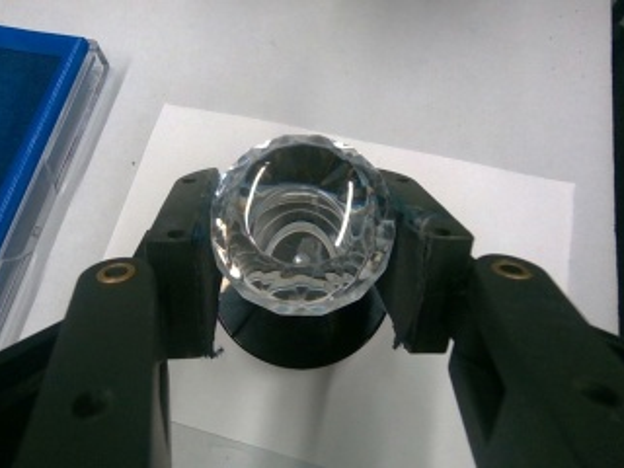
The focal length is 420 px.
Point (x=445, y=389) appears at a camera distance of 12.9 centimeters.
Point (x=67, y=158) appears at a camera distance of 14.4 centimeters.
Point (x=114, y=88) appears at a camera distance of 15.7 centimeters.
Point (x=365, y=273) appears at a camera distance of 8.9 centimeters.
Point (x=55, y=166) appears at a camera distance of 14.0 centimeters.
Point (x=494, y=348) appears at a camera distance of 6.9 centimeters.
